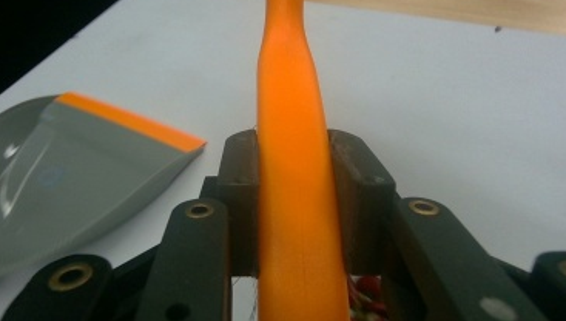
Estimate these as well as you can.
The dustpan located at (x=56, y=178) and pixel (x=306, y=122): distance? [centimeters]
It may not be in the frame, in which case answer NOT_FOUND. Answer: 22.9
what is distance of the orange handle to the camera
[centimeters]
It may not be in the frame, in which case answer NOT_FOUND. Answer: 8.7
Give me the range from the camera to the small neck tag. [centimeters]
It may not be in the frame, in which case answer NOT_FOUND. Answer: NOT_FOUND
How far would I have to move to get from pixel (x=454, y=247) to pixel (x=281, y=125) in a straight line? [centimeters] Answer: 5.4
the depth at pixel (x=409, y=28)? [centimeters] Answer: 26.7
